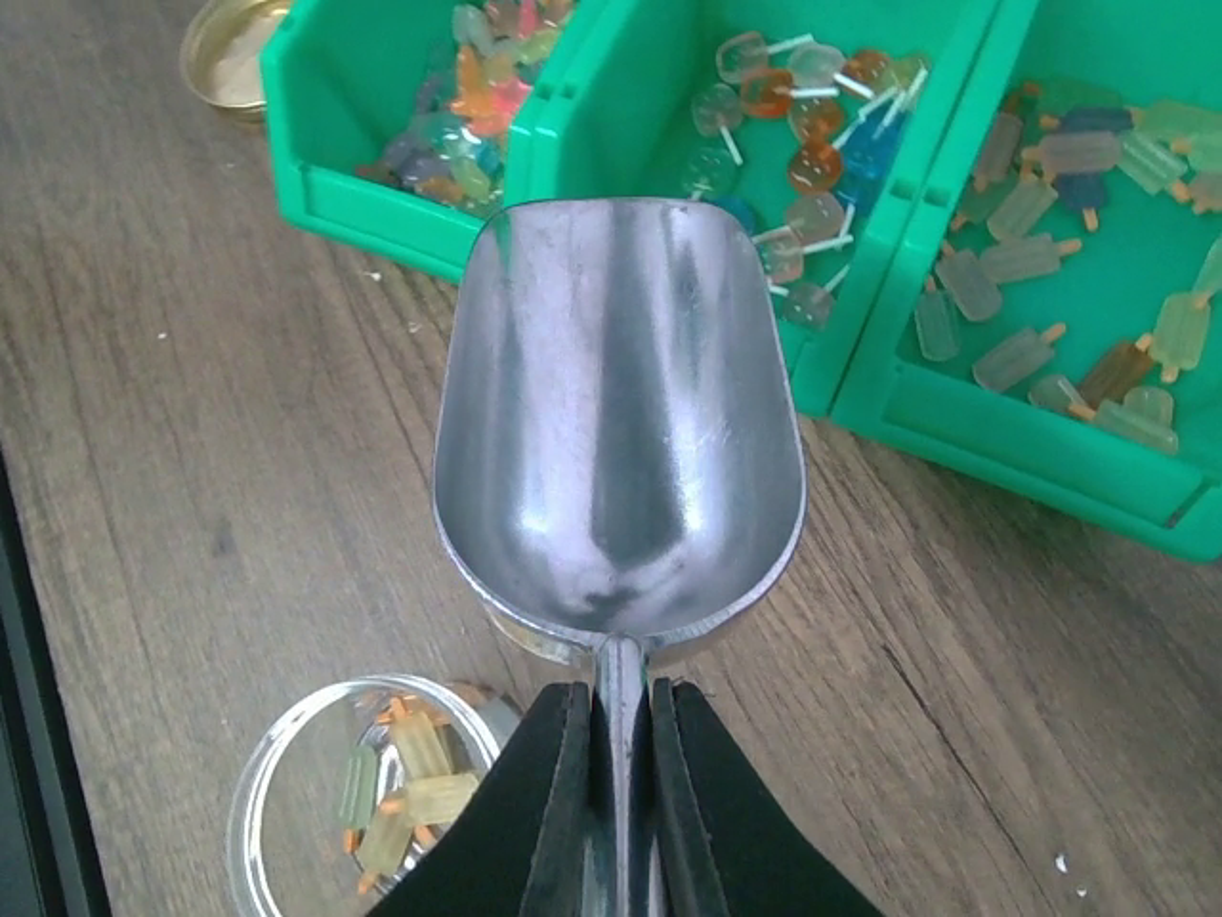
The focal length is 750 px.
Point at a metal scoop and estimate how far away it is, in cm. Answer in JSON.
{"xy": [621, 472], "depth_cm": 11.8}
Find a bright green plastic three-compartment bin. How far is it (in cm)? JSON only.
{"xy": [604, 128], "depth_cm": 27.2}
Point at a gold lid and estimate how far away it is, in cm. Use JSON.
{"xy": [226, 37], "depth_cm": 39.6}
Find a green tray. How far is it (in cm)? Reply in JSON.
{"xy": [905, 402], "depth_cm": 24.0}
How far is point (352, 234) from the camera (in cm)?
30.6
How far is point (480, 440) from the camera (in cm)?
11.6
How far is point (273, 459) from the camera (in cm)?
32.1
